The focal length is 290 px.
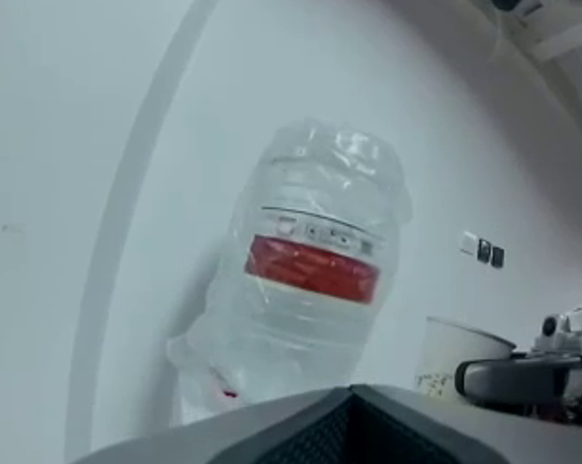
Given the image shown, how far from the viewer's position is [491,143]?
1242 millimetres

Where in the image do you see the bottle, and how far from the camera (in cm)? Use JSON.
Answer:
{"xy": [312, 269], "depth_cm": 37.2}

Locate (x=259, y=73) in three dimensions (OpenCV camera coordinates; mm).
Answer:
(-92, -483, 810)

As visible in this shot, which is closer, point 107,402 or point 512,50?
point 107,402

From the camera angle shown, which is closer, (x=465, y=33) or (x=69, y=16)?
(x=69, y=16)

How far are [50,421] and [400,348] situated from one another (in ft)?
3.38

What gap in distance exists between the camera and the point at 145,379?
642 mm

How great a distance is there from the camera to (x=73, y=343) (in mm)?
368

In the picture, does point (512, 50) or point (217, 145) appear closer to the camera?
point (217, 145)

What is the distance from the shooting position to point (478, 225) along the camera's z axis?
1158 millimetres

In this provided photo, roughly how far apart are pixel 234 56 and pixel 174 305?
2.412ft

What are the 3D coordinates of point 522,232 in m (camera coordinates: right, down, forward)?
(1.239, -0.010, 1.311)

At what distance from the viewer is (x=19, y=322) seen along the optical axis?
13.18 inches

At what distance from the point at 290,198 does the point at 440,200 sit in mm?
899

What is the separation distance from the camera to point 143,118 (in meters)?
0.47

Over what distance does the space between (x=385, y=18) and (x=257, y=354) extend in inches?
52.65

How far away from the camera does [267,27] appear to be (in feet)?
2.72

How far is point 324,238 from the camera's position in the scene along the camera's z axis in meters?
0.38
